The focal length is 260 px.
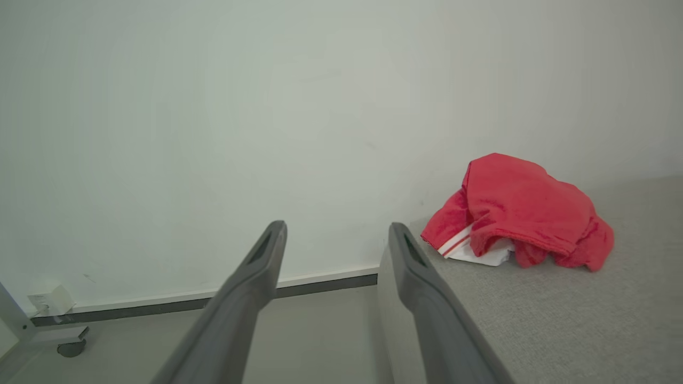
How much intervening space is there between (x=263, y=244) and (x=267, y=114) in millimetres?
589

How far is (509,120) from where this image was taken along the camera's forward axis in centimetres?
63.1

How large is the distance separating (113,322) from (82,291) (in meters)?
0.138

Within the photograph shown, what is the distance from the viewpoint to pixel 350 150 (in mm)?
654

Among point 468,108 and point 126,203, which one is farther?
point 126,203

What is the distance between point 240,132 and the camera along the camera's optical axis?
628 mm

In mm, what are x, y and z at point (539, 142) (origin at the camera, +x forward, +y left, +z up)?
(656, -519, 178)

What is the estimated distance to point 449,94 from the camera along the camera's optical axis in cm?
60.3

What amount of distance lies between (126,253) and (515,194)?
96.0 centimetres

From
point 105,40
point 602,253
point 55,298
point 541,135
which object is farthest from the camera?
point 55,298

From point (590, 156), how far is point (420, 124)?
48.6cm

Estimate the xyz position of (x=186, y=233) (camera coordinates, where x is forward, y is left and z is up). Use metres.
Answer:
(0.736, 0.429, -0.061)

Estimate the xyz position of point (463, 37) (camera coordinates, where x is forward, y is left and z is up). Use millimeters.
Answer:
(554, -273, 380)

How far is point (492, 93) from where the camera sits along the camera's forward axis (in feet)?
1.981

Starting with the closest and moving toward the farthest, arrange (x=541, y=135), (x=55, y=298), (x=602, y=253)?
(x=602, y=253) < (x=541, y=135) < (x=55, y=298)

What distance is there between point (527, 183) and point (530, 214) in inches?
2.20

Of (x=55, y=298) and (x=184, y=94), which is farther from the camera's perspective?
(x=55, y=298)

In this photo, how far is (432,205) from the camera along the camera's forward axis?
2.375ft

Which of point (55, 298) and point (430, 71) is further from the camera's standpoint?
point (55, 298)

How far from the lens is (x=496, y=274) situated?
0.304m

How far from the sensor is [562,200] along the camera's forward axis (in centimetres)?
29.8

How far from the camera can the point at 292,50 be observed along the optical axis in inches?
22.06

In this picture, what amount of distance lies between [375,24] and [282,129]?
0.302 m
